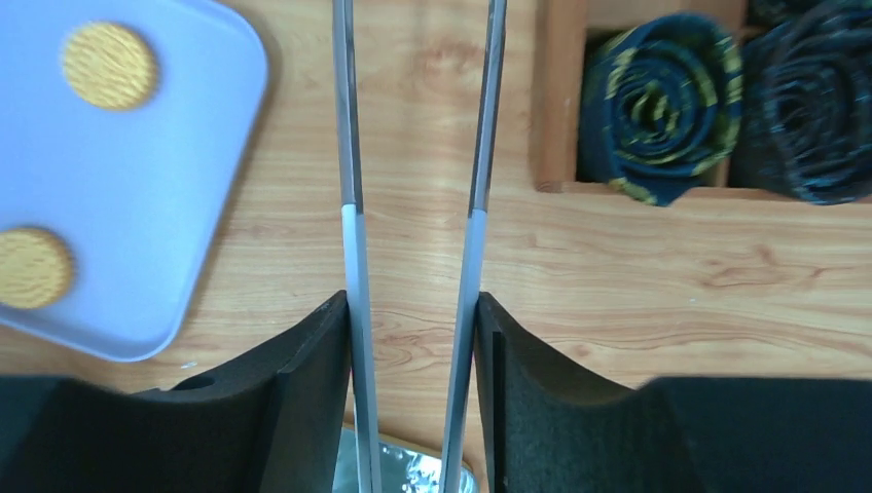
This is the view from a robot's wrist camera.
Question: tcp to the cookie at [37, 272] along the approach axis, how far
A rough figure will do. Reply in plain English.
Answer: 7 cm along the approach axis.

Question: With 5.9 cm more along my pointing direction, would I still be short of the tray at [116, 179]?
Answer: Yes.

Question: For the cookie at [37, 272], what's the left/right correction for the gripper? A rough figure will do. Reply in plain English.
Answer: It's 23 cm to the left.

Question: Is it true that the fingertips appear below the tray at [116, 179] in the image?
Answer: Yes.

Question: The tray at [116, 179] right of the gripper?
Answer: No.

